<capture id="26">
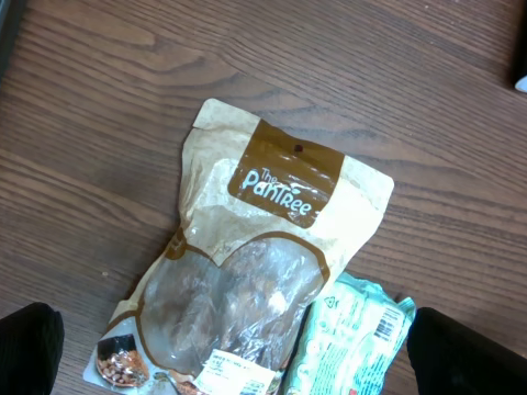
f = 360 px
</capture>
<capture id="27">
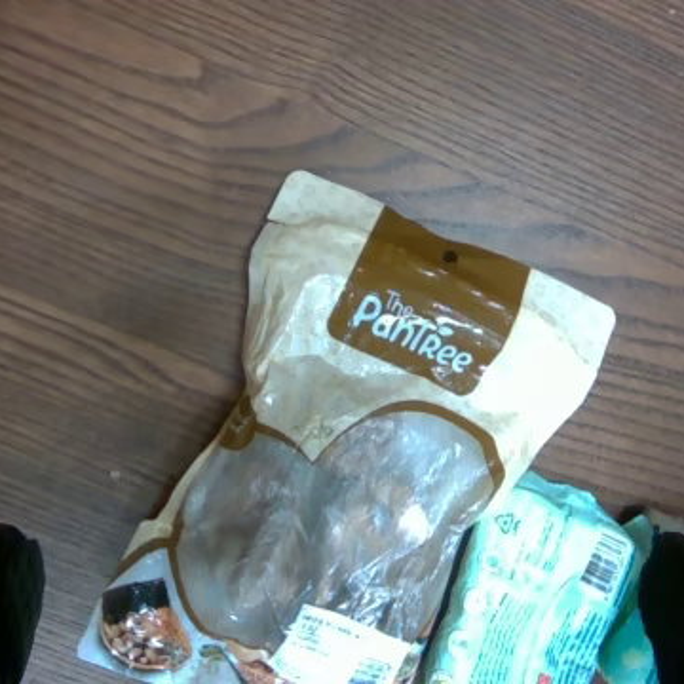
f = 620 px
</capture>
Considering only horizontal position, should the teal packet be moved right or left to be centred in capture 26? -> Left
